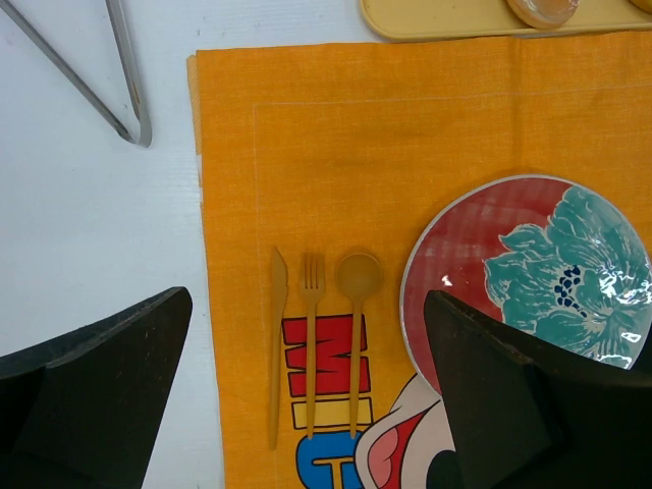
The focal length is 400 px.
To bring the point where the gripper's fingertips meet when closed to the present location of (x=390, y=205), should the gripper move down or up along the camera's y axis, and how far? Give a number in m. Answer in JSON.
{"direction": "up", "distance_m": 0.057}

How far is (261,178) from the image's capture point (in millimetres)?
346

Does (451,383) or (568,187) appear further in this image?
(568,187)

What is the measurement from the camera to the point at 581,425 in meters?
0.060

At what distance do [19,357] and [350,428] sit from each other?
33.1 cm

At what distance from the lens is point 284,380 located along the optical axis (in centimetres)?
36.3

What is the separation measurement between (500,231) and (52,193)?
39.4cm

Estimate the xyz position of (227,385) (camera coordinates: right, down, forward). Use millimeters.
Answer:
(-86, 123, 363)

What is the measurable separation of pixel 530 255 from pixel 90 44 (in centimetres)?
42.1

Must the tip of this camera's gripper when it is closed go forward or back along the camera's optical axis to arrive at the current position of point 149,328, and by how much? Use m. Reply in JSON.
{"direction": "back", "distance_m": 0.033}

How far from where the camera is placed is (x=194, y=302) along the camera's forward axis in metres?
0.358

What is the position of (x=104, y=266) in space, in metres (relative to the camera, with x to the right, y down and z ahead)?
(-0.196, 0.014, 0.356)

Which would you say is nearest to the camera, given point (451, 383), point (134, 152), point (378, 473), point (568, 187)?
point (451, 383)

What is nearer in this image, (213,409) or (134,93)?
(134,93)

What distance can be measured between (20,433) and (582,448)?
9.2 centimetres

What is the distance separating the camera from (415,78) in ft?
1.110

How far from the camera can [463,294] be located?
1.142 feet

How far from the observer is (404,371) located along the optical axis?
363 mm

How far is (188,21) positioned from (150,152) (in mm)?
116

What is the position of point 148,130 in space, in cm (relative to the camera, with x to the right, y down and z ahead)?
(-15.1, -10.5, 34.5)

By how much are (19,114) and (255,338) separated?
0.284 meters

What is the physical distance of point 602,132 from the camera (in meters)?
0.342

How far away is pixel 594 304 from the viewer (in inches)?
13.63

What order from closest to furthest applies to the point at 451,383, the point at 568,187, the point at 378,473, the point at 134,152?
1. the point at 451,383
2. the point at 568,187
3. the point at 134,152
4. the point at 378,473

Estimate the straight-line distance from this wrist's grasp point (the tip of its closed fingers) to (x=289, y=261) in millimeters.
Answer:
204

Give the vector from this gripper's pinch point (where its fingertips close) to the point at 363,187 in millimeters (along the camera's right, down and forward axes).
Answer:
(41, -72, 198)
